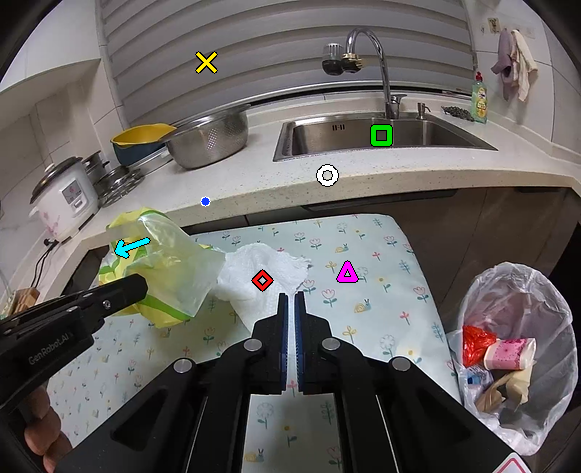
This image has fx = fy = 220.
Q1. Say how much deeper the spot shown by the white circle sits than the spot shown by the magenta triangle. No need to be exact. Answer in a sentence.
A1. Taking the spot shown by the magenta triangle as the reference, the spot shown by the white circle is farther away by 0.06 m.

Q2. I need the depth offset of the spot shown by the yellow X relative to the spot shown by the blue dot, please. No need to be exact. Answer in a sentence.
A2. Relative to the spot shown by the blue dot, the spot shown by the yellow X is further back by 0.26 m.

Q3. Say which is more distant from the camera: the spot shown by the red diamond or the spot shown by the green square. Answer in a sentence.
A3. Of the spot shown by the red diamond and the spot shown by the green square, the camera is farther from the spot shown by the green square.

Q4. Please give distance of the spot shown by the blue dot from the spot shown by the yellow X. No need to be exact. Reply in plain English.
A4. Straight-line distance, the spot shown by the blue dot to the spot shown by the yellow X: 0.72 m.

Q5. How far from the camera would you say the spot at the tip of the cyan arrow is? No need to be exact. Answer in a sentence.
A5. As far as I can tell, the spot at the tip of the cyan arrow is 0.20 m from the camera.

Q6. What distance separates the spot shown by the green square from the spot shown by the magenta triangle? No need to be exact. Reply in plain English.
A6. Straight-line distance, the spot shown by the green square to the spot shown by the magenta triangle: 0.65 m.

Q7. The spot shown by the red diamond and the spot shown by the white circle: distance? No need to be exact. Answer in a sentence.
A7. The Euclidean distance from the spot shown by the red diamond to the spot shown by the white circle measures 0.19 m.

